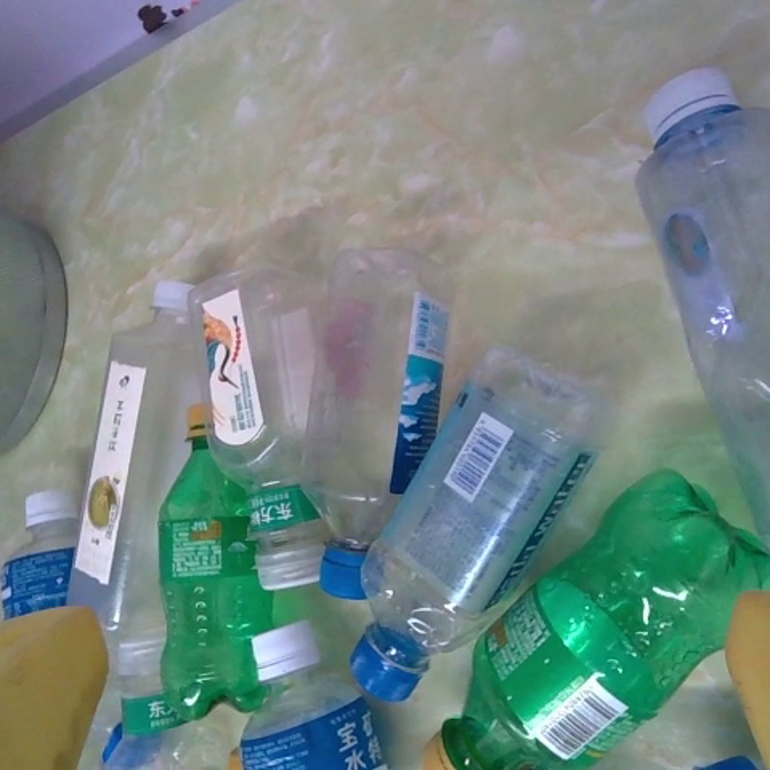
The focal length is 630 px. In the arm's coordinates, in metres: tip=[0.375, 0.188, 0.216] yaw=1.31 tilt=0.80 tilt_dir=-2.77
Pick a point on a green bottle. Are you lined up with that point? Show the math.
Green bottle: pixel (584, 658)
Going straight down, the gripper lands at: (633, 551)
Gap right in the image ≈ -0.017 m
Gap up in the image ≈ -0.036 m
Image right, in the arm's axes = (cos(yaw), sin(yaw)) = (cos(1.31), sin(1.31)) = (0.258, 0.966)
Image up, in the arm's axes = (-sin(yaw), cos(yaw)) = (-0.966, 0.258)
Move = gap right * image right + gap up * image up = -0.017 * (0.258, 0.966) + (-0.036) * (-0.966, 0.258) = (0.030, -0.026) m
Target = tip + move = (0.375, 0.188) + (0.030, -0.026) = (0.405, 0.162) m
Length of the move = sqrt(0.030^2 + (-0.026)^2) = 0.040 m
Lined up (within 0.02 m)? 0.040 >= 0.02, so no
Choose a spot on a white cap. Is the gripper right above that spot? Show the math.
White cap: pixel (698, 89)
Going straight down, the gripper lands at: (633, 551)
Gap right in the image ≈ 0.037 m
Gap up in the image ≈ 0.169 m
Image right, in the arm's axes = (cos(yaw), sin(yaw)) = (cos(1.31), sin(1.31)) = (0.258, 0.966)
Image up, in the arm's axes = (-sin(yaw), cos(yaw)) = (-0.966, 0.258)
Move = gap right * image right + gap up * image up = 0.037 * (0.258, 0.966) + 0.169 * (-0.966, 0.258) = (-0.154, 0.079) m
Target = tip + move = (0.375, 0.188) + (-0.154, 0.079) = (0.221, 0.267) m
Length of the move = sqrt((-0.154)^2 + 0.079^2) = 0.173 m
Lined up (within 0.02 m)? 0.173 >= 0.02, so no
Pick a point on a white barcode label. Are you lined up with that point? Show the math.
White barcode label: pixel (485, 445)
Going straight down, the gripper lands at: (633, 551)
Gap right in the image ≈ -0.051 m
Gap up in the image ≈ 0.039 m
Image right, in the arm's axes = (cos(yaw), sin(yaw)) = (cos(1.31), sin(1.31)) = (0.258, 0.966)
Image up, in the arm's axes = (-sin(yaw), cos(yaw)) = (-0.966, 0.258)
Move = gap right * image right + gap up * image up = -0.051 * (0.258, 0.966) + 0.039 * (-0.966, 0.258) = (-0.051, -0.039) m
Target = tip + move = (0.375, 0.188) + (-0.051, -0.039) = (0.324, 0.149) m
Length of the move = sqrt((-0.051)^2 + (-0.039)^2) = 0.064 m
Lined up (within 0.02 m)? 0.064 >= 0.02, so no
